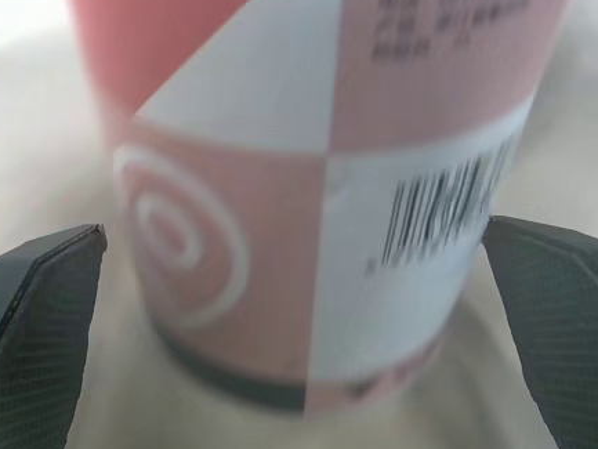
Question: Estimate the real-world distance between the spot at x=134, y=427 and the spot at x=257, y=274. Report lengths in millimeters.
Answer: 37 mm

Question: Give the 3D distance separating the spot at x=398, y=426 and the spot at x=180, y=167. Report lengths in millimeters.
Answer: 58 mm

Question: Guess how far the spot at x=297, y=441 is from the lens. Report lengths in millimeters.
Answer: 89 mm

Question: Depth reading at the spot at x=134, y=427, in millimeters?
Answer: 86 mm

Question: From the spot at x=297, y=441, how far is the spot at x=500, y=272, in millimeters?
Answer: 44 mm

